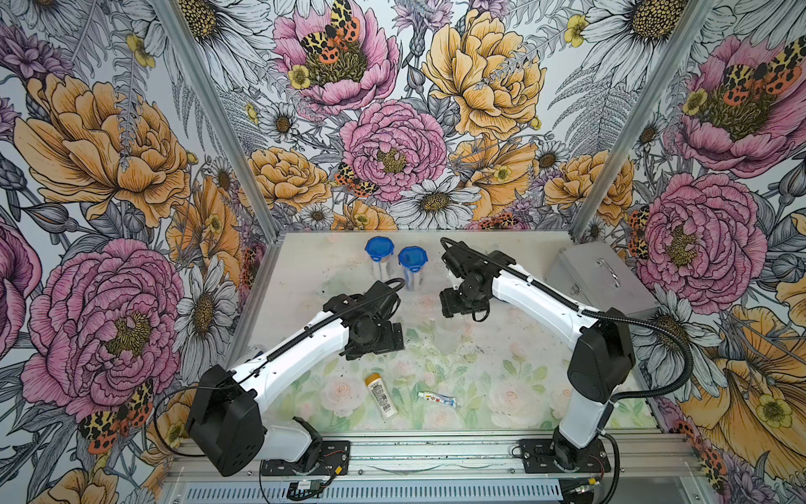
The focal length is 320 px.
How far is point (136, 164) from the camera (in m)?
0.652
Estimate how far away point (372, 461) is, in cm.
76.5
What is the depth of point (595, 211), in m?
1.154
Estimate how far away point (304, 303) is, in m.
1.030
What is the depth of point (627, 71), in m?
0.846
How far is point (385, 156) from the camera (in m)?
1.029
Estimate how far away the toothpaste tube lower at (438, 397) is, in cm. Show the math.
Edges: (418, 392), (457, 402)
Actual size ≈ 10.4 cm
Size in the image = √((457 - 418)² + (402 - 392)²) = 40 px
Distance from the camera = focal length · actual size / size in the image = 320 · 10.4 / 40 = 83.2 cm
